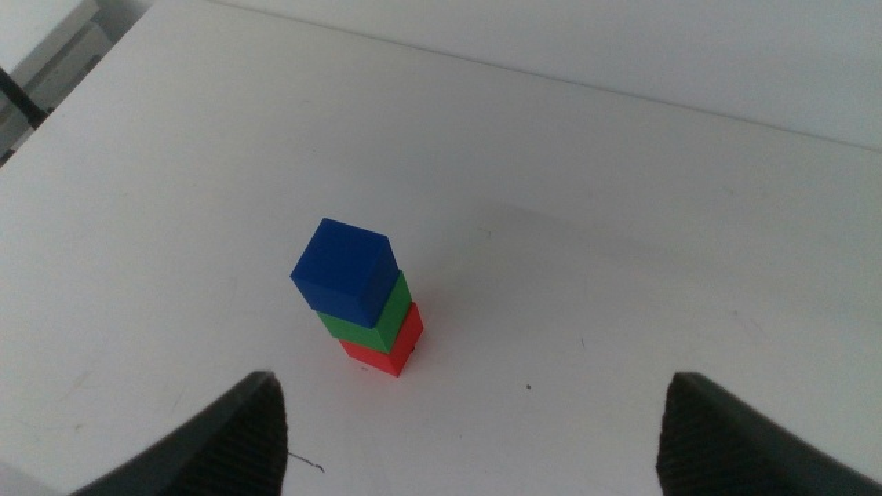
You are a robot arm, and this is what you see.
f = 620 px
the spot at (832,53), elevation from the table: 3.6 in.
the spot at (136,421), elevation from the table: 0.0 in.
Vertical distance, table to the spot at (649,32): 2.9 in.
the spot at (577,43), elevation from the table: 1.8 in.
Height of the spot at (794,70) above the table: 2.5 in.
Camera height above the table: 19.6 in.
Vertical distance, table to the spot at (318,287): 5.6 in.
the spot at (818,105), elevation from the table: 1.2 in.
